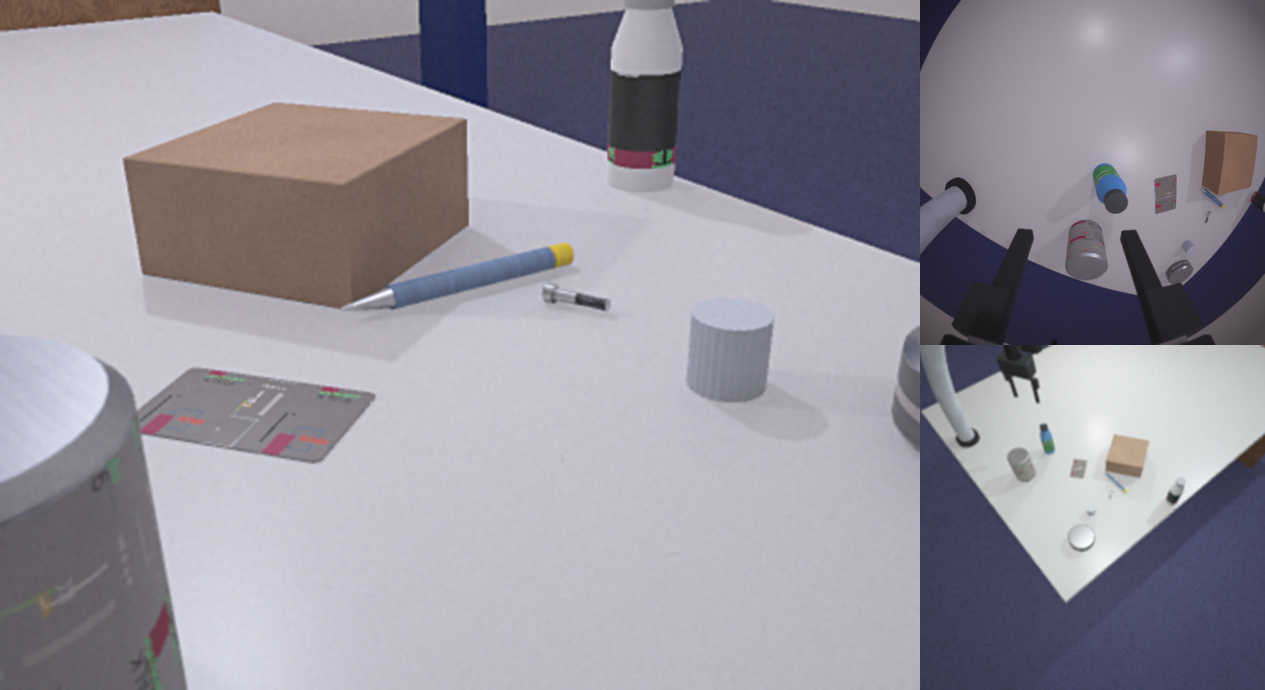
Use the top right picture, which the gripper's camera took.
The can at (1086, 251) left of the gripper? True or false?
False
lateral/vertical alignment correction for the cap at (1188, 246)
28.6 cm to the right, 21.3 cm down
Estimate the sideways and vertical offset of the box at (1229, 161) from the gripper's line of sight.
30.3 cm to the right, 2.6 cm up
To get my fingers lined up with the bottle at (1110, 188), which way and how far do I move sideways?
4.3 cm to the right
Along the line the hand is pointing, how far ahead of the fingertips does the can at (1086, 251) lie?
10.1 cm
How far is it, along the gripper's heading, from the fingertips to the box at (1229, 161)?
13.7 cm
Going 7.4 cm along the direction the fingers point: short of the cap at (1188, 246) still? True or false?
True
